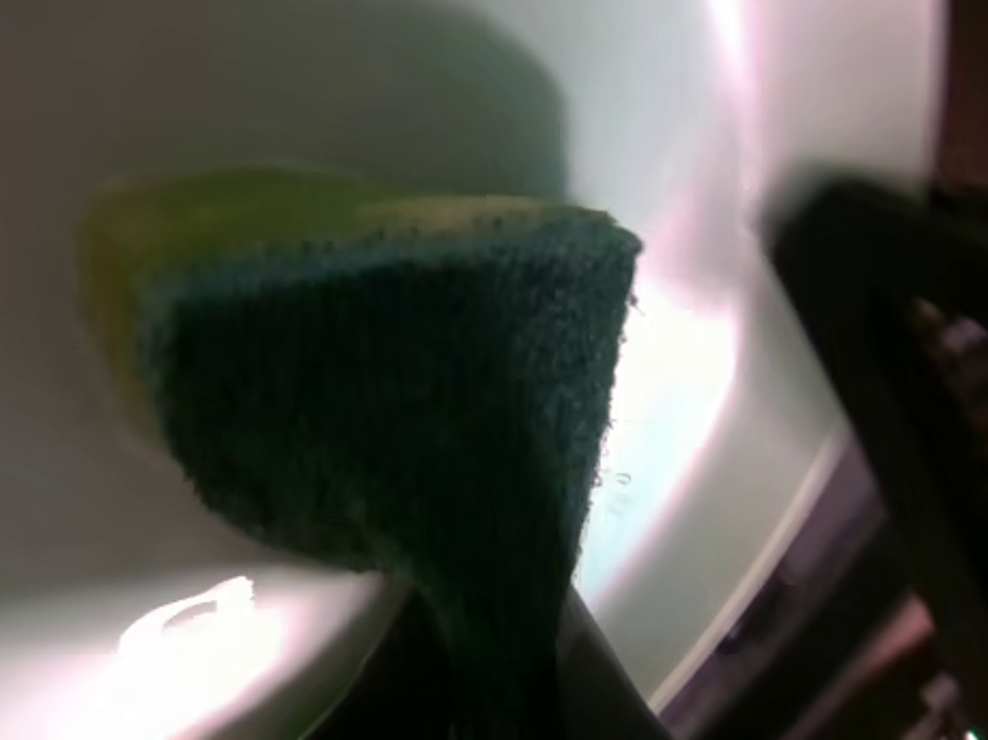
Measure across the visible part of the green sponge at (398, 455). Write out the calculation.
True size ≈ 5.1 cm
Edge pixels: (131, 420), (594, 481)
Size in the image = √((594 − 131)² + (481 − 420)²) = 467 px
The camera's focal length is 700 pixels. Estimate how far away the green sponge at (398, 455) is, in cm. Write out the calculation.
Distance = focal length × true size / size in the image = 700 × 5.1 / 467 = 7.6 cm
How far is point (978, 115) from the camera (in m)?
0.137
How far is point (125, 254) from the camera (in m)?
0.063
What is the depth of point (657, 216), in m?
0.095
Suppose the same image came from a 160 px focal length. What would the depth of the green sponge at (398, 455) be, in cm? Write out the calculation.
Distance = focal length × true size / size in the image = 160 × 5.1 / 467 = 1.7 cm
